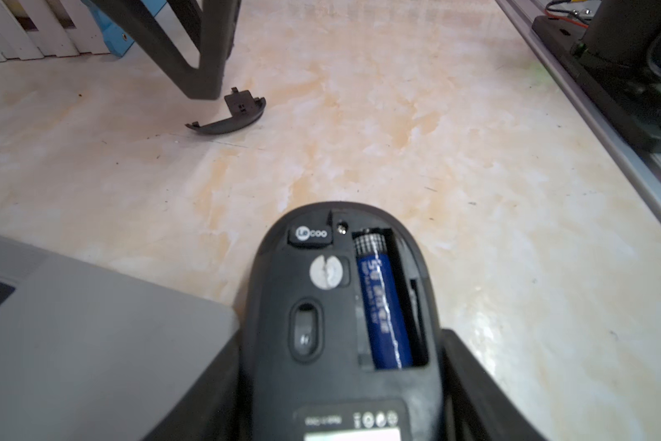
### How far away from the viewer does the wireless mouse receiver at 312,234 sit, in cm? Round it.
~9 cm.

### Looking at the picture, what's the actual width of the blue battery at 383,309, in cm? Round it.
~1 cm.

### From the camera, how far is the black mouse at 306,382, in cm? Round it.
~7 cm.

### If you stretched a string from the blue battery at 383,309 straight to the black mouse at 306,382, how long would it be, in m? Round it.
~0.03 m.

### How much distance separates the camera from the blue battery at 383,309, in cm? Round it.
~8 cm.

